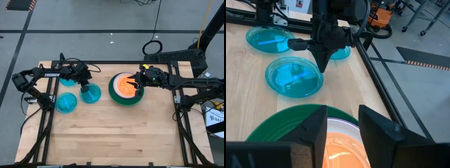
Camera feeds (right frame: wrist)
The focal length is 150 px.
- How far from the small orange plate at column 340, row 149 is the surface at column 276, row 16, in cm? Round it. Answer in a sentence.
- In the real scene, the surface at column 276, row 16 and the small orange plate at column 340, row 149 are separated by 53cm, point to point.
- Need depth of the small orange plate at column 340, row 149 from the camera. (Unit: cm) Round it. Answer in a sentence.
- The camera sees the small orange plate at column 340, row 149 at a depth of 27cm.
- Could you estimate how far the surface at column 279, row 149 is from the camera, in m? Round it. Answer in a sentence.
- Looking through the camera, the surface at column 279, row 149 is about 0.03m away.
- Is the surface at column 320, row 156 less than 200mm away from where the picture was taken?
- Yes
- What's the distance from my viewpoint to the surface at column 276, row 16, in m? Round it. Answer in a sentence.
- From the lens, the surface at column 276, row 16 is about 0.56m away.
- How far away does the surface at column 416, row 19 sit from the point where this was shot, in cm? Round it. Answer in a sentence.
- Measured from the camera, the surface at column 416, row 19 is 426cm away.
